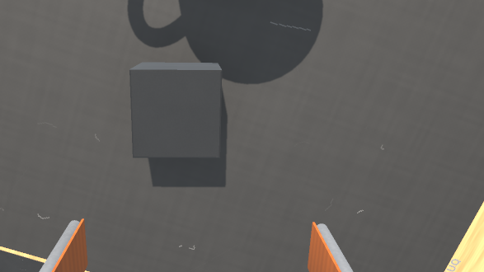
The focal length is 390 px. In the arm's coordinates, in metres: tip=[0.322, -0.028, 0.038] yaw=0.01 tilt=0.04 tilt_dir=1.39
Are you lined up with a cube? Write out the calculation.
Cube: at (176, 110)
Where the gripper would land: (197, 134)
Offset right in the image ≈ -0.013 m
Offset up in the image ≈ 0.014 m
Image right, in the arm's axes = (cos(yaw), sin(yaw)) = (cos(0.01), sin(0.01)) = (1.000, 0.010)
Image up, in the arm's axes = (-sin(yaw), cos(yaw)) = (-0.010, 1.000)
Move = offset right · image right + offset up · image up = -0.013 · (1.000, 0.010) + 0.014 · (-0.010, 1.000) = (-0.013, 0.014) m
New position = tip + move = (0.322, -0.028) + (-0.013, 0.014) = (0.309, -0.014) m
Distance to move = √((-0.013)² + 0.014²) = 0.019 m
Lined up (within 0.02 m)? 0.019 < 0.02, so yes
